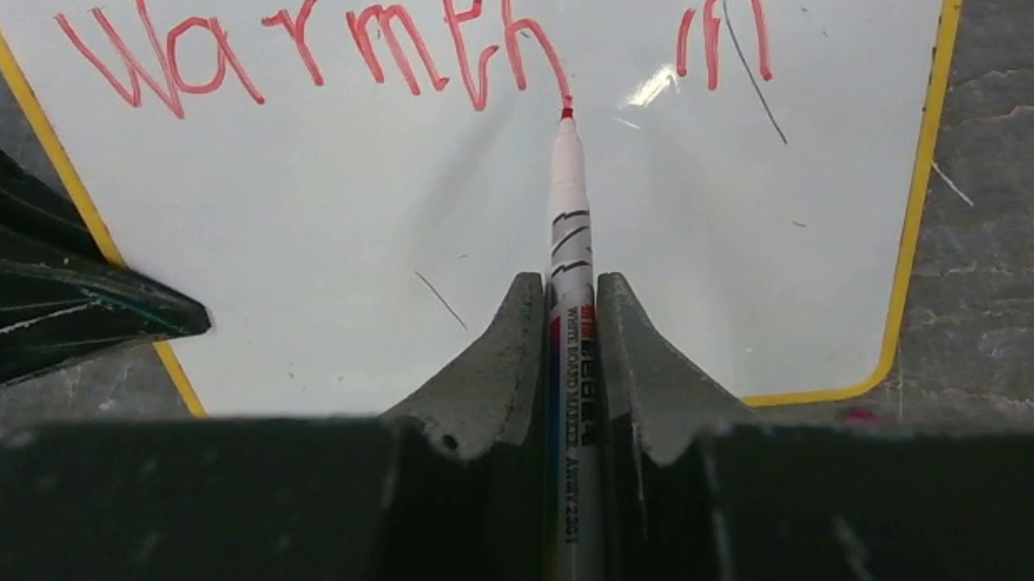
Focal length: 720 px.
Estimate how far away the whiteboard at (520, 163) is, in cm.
24.9
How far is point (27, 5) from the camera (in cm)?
21.8
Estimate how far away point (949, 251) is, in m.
0.344
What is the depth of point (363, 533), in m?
0.030
